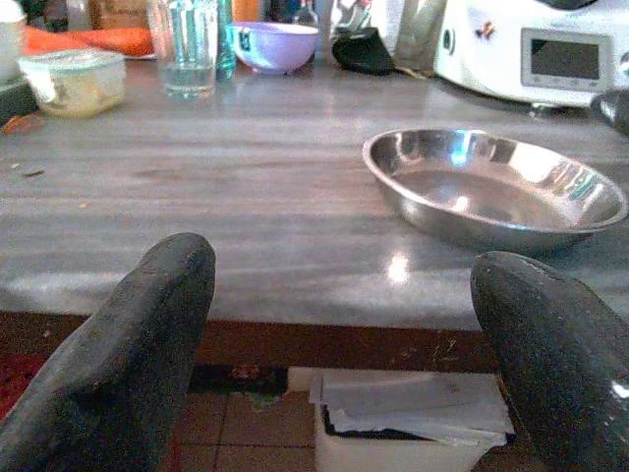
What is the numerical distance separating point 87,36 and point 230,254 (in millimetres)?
597

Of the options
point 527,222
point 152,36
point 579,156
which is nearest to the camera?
point 527,222

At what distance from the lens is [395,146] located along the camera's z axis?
0.295 m

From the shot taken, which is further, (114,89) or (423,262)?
(114,89)

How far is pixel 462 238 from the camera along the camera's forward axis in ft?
0.714

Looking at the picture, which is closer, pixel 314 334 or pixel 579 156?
pixel 314 334

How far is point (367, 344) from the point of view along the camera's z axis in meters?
0.189

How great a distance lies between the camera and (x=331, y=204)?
10.02 inches

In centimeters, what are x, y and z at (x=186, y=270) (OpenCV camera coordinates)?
(-2.7, 0.8, 8.2)

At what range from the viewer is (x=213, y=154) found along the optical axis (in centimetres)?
31.3

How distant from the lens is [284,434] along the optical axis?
89.3 centimetres

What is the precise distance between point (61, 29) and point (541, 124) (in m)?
0.731

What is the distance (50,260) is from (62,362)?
0.518 ft

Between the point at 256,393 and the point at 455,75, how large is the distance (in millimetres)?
814

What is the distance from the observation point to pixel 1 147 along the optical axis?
0.302m

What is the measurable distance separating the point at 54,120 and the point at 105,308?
373 millimetres

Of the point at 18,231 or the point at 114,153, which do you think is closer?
the point at 18,231

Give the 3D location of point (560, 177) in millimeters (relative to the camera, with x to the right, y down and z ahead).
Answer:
(164, -38, 268)

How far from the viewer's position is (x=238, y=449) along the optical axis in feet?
2.812

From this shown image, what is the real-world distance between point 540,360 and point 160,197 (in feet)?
0.749

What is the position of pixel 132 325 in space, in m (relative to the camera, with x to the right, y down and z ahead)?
(-0.030, 0.015, 0.063)

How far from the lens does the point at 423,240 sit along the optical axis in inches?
8.85

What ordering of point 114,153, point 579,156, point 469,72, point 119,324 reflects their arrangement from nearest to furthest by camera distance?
point 119,324 → point 114,153 → point 579,156 → point 469,72
